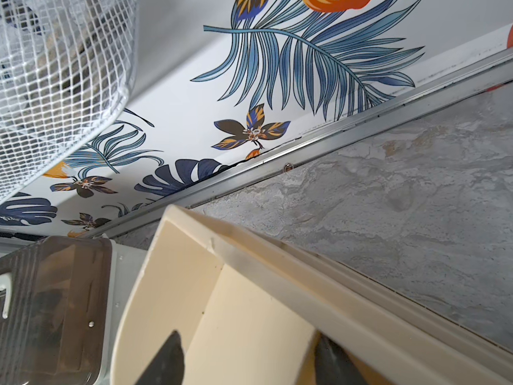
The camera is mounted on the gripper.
the beige organiser located at (189, 293) offset from gripper (L/R) (m; positive means right) = -0.037
gripper advance to level with the beige organiser located at (189, 293) (m) = 0.058
